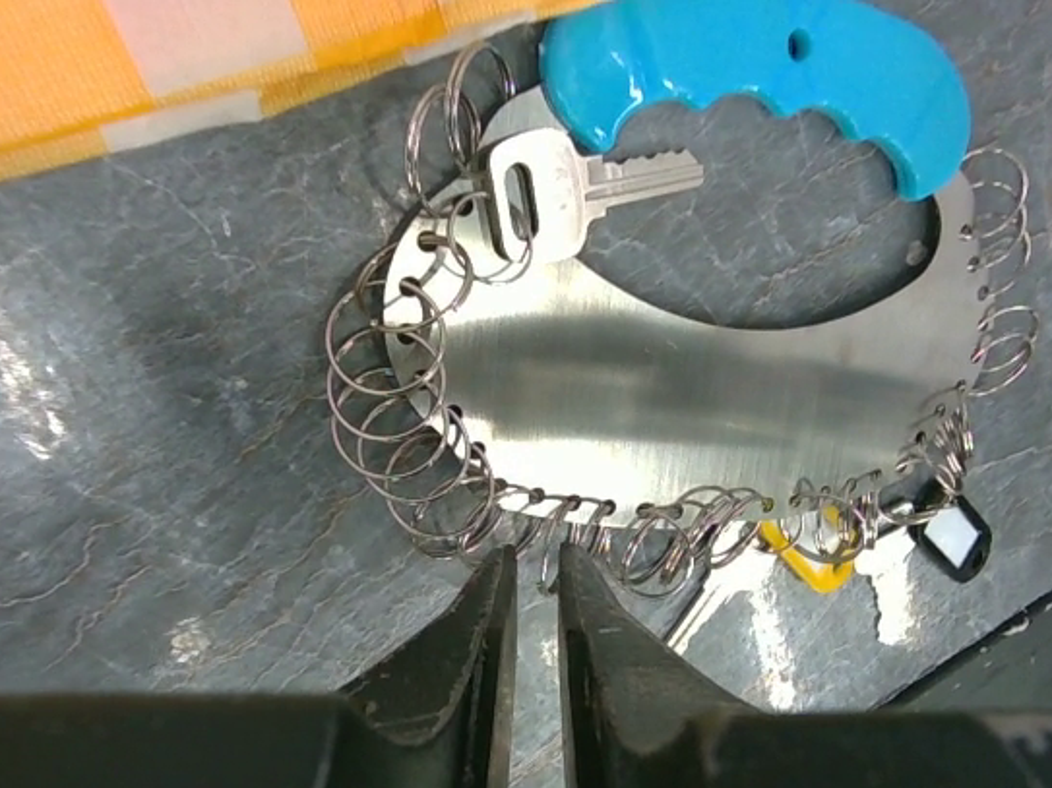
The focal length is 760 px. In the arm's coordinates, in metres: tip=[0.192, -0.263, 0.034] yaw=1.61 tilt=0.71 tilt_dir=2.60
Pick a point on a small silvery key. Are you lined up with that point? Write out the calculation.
Small silvery key: at (564, 188)
Where the gripper would land if lowered vertically: (489, 520)
Error right in the image ≈ 0.015 m
Error up in the image ≈ 0.070 m
Image right, in the arm's axes = (cos(yaw), sin(yaw)) = (cos(1.61), sin(1.61)) = (-0.039, 0.999)
Image up, in the arm's axes = (-sin(yaw), cos(yaw)) = (-0.999, -0.039)
Move = error right × image right + error up × image up = 0.015 × (-0.039, 0.999) + 0.070 × (-0.999, -0.039) = (-0.071, 0.012) m
Goal = tip + move = (0.192, -0.263) + (-0.071, 0.012) = (0.121, -0.251) m
Length of the move = √((-0.071)² + 0.012²) = 0.072 m
Lined up (within 0.02 m)? 0.072 ≥ 0.02, so no
